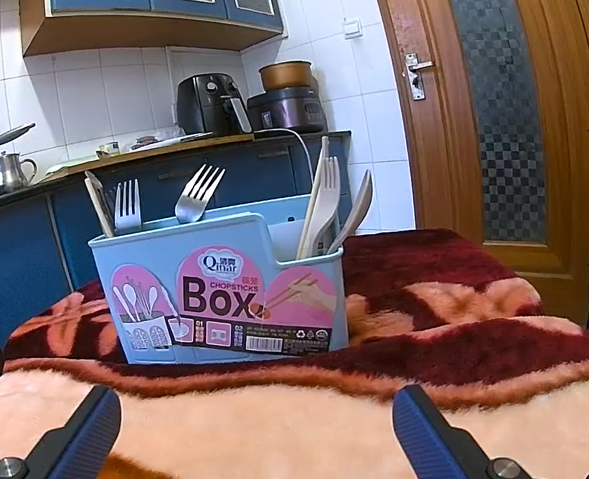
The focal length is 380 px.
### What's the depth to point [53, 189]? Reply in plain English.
In this image, the depth of point [53, 189] is roughly 70.2 centimeters.

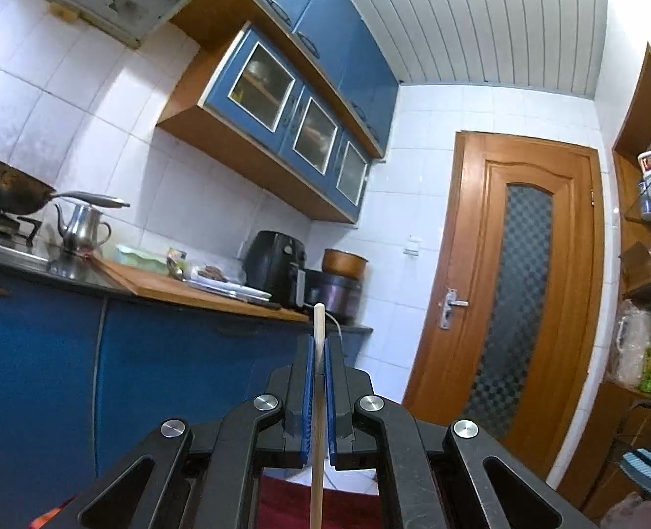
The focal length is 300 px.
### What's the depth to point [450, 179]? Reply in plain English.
In this image, the depth of point [450, 179] is roughly 144.5 centimeters.

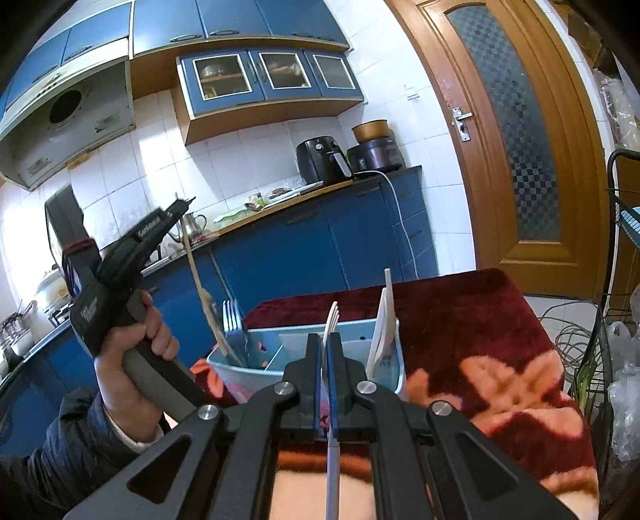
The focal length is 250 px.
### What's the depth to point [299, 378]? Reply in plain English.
In this image, the depth of point [299, 378] is roughly 9.0 centimeters.

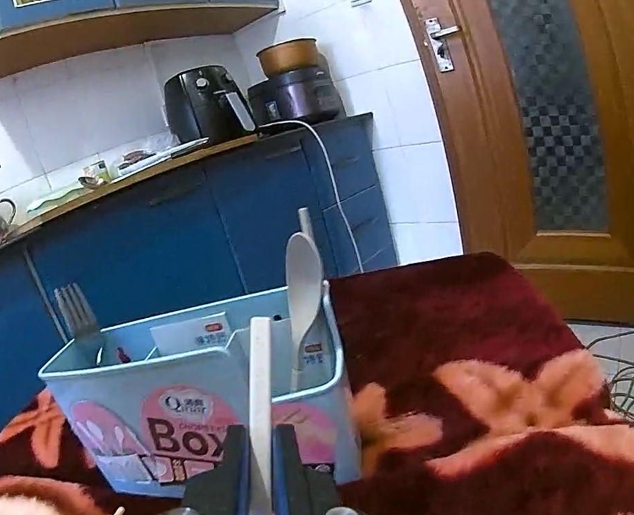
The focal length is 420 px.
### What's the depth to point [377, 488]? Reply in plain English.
In this image, the depth of point [377, 488] is roughly 20.9 centimeters.

